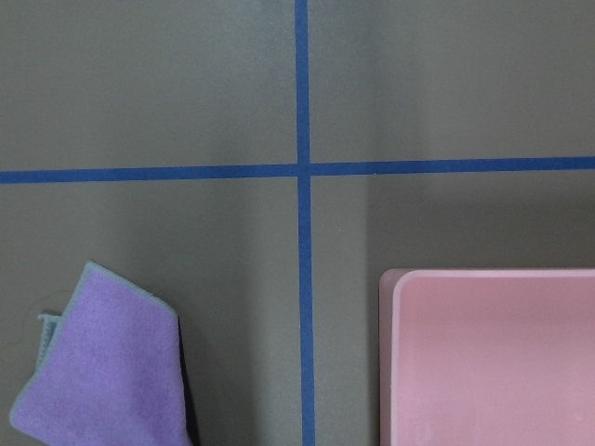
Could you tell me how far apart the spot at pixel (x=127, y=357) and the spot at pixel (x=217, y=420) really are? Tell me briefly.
That's roughly 3.4 inches.
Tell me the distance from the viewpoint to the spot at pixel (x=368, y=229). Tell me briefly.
Maybe 13.4 inches.
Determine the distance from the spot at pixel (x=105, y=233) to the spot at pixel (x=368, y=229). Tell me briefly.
Close to 8.3 inches.
